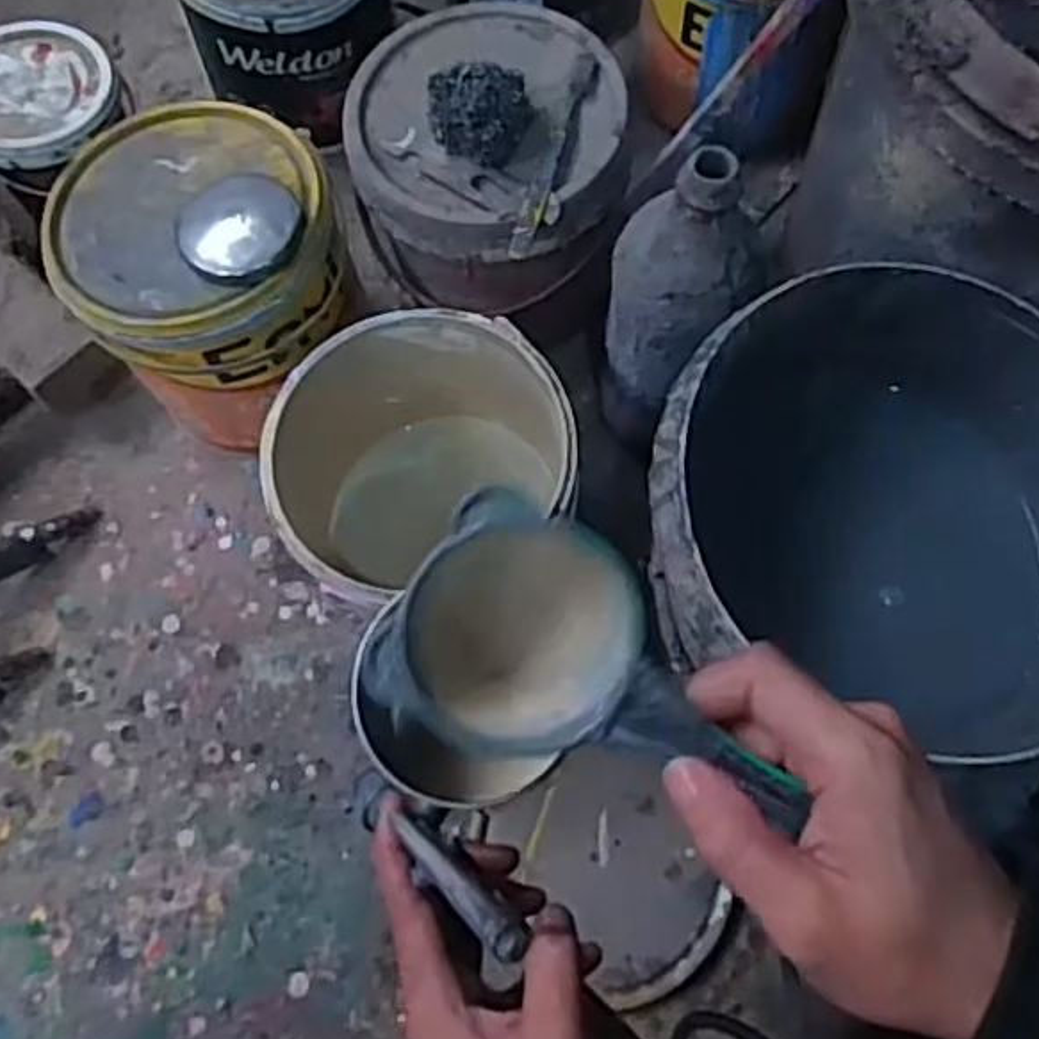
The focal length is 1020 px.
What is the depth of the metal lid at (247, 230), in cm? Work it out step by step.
Edges: (176, 228), (303, 228)
Real size: about 7.9 cm
Size in pixels = 303 - 176 = 127 px
Distance from the camera = focal length * real size / size in pixels = 1020 * 7.9 / 127 = 63.4 cm
